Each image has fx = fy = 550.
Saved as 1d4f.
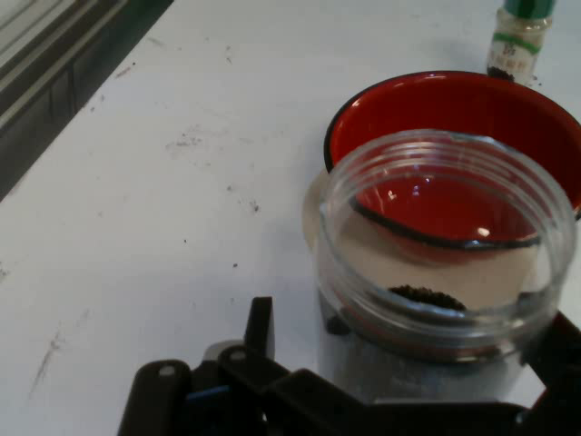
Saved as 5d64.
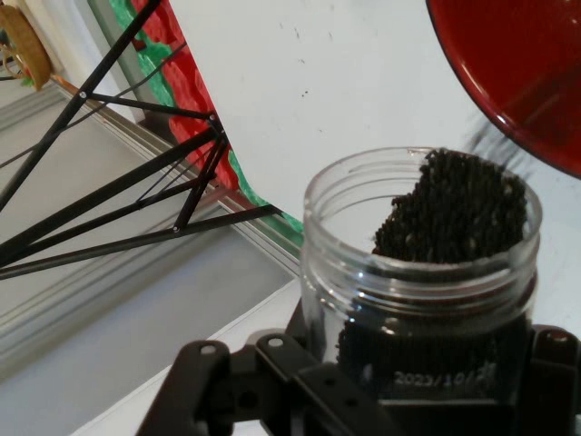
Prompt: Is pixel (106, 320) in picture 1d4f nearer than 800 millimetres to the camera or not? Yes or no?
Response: yes

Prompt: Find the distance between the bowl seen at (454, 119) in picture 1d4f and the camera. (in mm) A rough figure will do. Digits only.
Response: 387

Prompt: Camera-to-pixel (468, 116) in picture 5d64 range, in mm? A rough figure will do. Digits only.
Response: 348

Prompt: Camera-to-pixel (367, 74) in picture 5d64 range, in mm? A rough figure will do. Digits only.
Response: 414

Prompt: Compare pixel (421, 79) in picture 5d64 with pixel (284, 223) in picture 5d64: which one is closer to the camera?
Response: pixel (421, 79) in picture 5d64

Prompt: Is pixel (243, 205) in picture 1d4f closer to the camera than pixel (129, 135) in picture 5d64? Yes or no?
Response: yes

